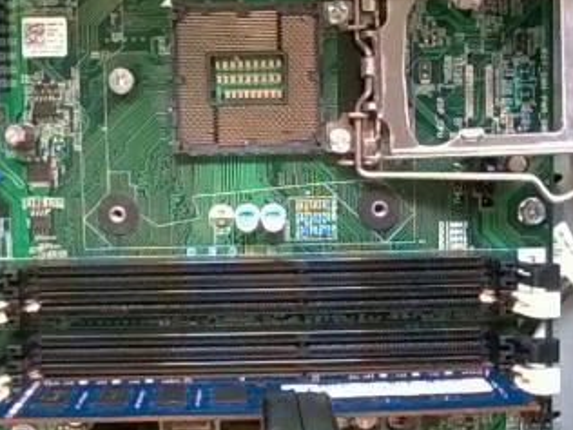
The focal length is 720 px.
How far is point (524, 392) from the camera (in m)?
0.183
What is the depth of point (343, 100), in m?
0.203
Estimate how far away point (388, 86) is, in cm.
19.7
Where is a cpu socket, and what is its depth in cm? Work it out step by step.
Location: (245, 80)
Edges: (245, 5), (248, 152)
Size in the image = sqrt((248 - 245)^2 + (152 - 5)^2) = 147 px
Real size: about 4.1 cm
Distance from the camera = focal length * real size / size in the image = 720 * 4.1 / 147 = 20.1 cm
